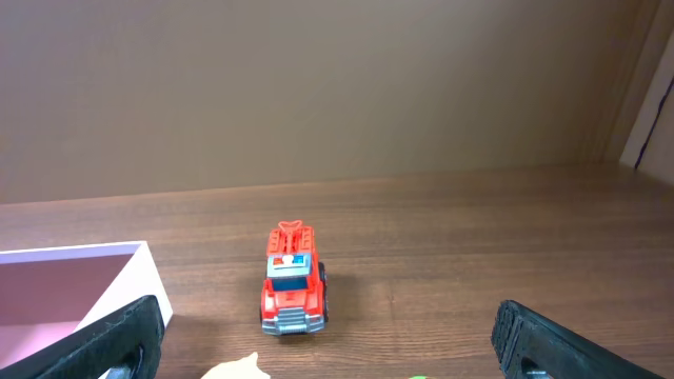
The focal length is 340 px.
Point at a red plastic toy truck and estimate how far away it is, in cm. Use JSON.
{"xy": [293, 308], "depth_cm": 29.8}
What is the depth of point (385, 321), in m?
0.328
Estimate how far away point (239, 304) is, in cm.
36.1
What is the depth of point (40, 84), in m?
0.543
